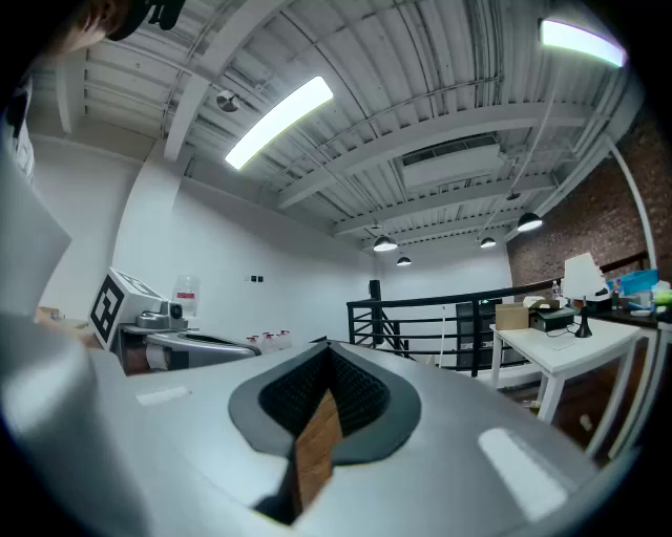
### What's farther from the viewpoint: pixel (251, 165) or pixel (424, 277)?
pixel (424, 277)

### how far is it pixel (424, 277) to pixel (413, 294)
(in m)
0.88 m

### Who's farther from the camera here, pixel (413, 294) or pixel (284, 157)?
pixel (413, 294)

### ok so pixel (469, 250) and pixel (414, 212), which one is further away from the camera in this shot
pixel (469, 250)

### depth from camera for pixel (450, 345)
(in m)
5.28 m

### Quick check: how far is pixel (251, 165) from pixel (414, 212)? (in m)
3.31 m

